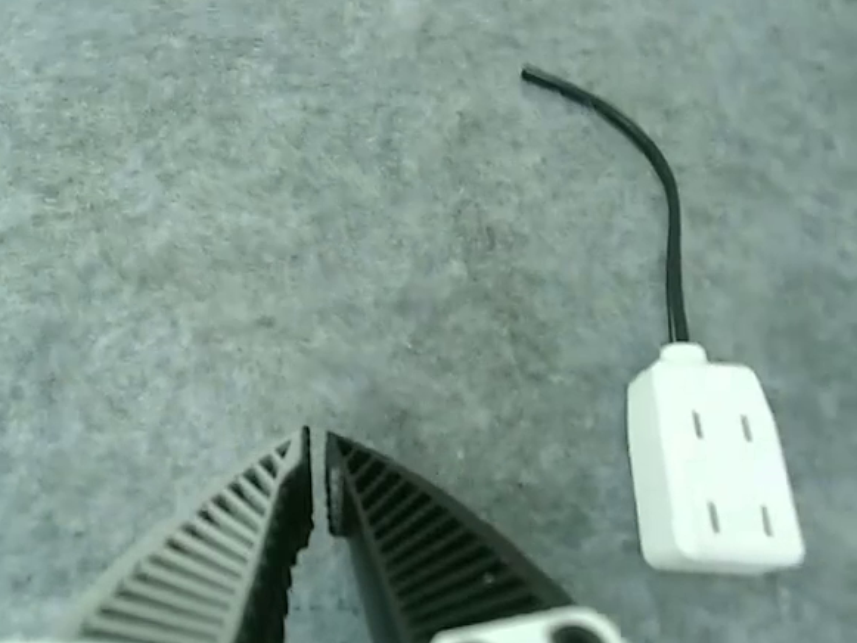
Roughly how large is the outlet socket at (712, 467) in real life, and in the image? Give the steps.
Actual size ≈ 5.7 cm
Edge pixels: (697, 346), (726, 573)
Size in pixels = √((726 - 697)² + (573 - 346)²) = 229 px
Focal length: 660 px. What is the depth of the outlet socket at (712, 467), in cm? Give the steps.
Depth = focal length × actual size / size in pixels = 660 × 5.7 / 229 = 16.4 cm
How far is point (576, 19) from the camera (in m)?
0.250
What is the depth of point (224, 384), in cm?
17.8
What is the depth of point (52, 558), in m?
0.158
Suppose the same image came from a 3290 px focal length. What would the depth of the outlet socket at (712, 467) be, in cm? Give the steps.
Depth = focal length × actual size / size in pixels = 3290 × 5.7 / 229 = 81.9 cm
